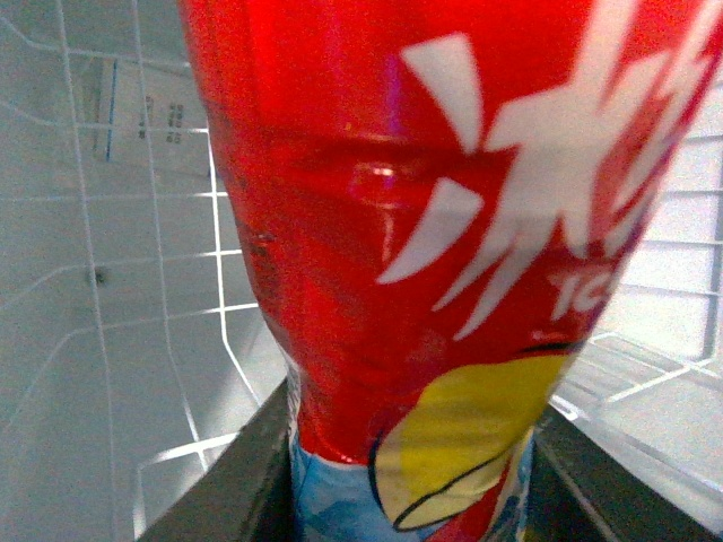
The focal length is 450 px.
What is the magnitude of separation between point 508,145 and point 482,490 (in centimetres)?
5.0

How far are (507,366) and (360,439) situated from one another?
0.074ft

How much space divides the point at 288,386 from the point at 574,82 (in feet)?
0.209

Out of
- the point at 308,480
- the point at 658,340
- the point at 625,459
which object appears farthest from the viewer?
the point at 658,340

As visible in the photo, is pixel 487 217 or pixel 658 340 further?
pixel 658 340

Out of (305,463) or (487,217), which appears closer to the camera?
(487,217)

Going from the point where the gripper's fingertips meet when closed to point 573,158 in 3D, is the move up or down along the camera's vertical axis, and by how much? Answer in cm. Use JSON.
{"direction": "up", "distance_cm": 3.6}

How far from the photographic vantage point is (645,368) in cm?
33.0

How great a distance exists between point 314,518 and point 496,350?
40 millimetres

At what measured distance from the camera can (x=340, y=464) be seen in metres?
0.064

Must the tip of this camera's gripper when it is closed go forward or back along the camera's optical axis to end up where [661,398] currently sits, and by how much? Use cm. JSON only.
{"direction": "forward", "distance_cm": 19.8}

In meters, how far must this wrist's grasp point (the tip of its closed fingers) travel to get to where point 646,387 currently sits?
0.285

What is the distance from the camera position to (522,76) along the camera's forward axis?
45mm

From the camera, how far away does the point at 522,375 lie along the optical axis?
6.3 centimetres

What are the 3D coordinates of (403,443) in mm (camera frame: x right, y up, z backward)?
(6, -23, -62)

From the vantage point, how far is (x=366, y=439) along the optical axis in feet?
0.204

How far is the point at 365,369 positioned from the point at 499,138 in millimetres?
33

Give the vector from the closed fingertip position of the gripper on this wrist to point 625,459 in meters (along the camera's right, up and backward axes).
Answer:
(0.135, -0.077, -0.142)

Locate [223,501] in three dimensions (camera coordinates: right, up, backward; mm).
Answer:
(-19, -31, -61)

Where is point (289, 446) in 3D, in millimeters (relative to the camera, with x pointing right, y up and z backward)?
(-12, -28, -74)

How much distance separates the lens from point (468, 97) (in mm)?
46

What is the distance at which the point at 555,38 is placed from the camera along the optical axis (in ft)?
0.143

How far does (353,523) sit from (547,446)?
34 millimetres

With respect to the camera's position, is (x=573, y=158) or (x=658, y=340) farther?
(x=658, y=340)

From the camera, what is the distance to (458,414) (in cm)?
6.2

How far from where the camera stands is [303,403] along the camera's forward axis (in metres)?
0.067

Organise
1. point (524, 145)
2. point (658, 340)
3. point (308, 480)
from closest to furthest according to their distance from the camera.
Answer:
point (524, 145) < point (308, 480) < point (658, 340)
